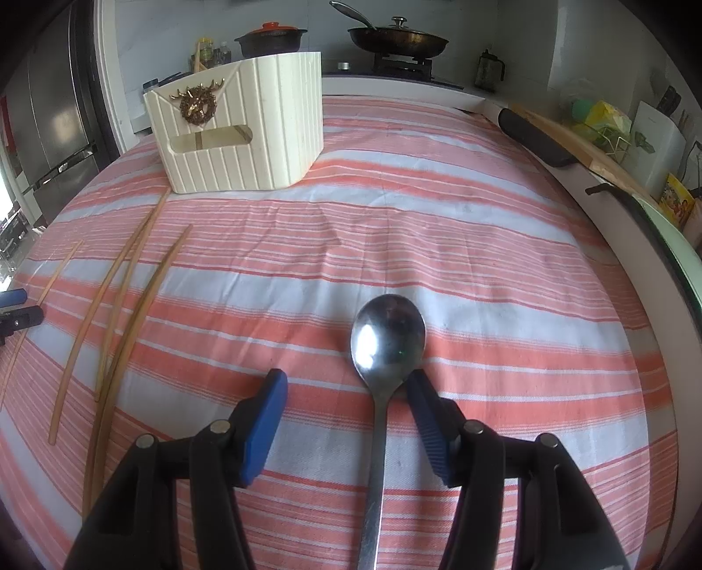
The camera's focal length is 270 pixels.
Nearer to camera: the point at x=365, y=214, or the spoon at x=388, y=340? The spoon at x=388, y=340.
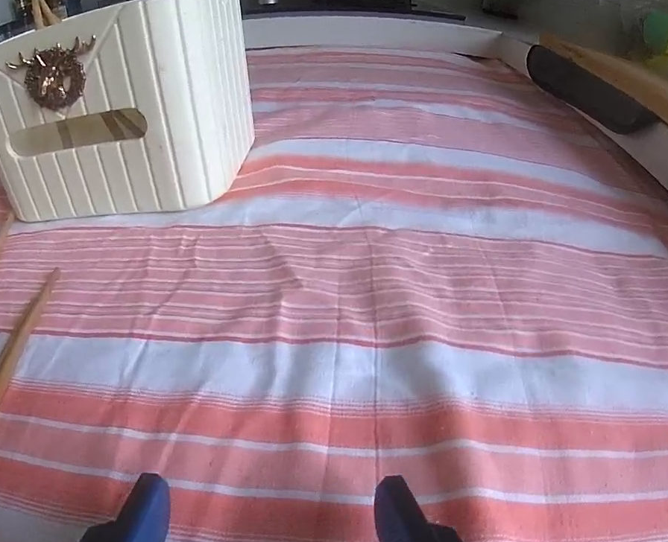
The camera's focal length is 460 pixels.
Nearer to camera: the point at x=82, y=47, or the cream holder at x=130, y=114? The point at x=82, y=47.
